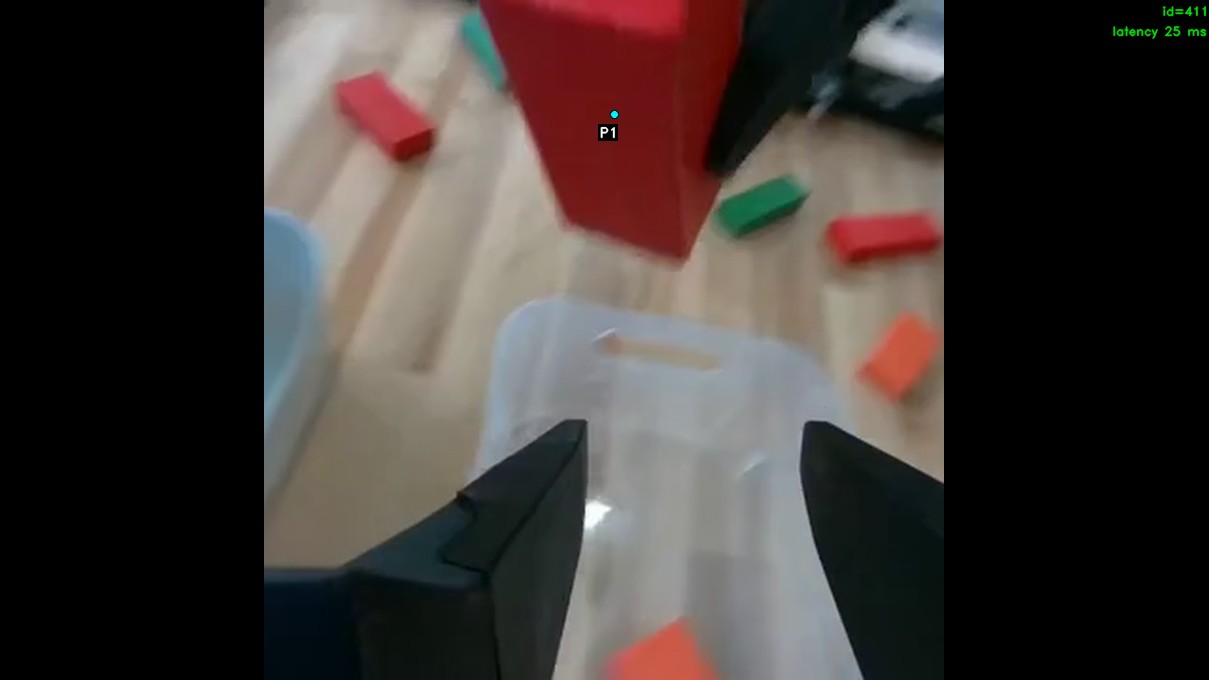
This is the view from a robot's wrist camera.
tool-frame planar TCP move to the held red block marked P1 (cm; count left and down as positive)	[+2, -6]
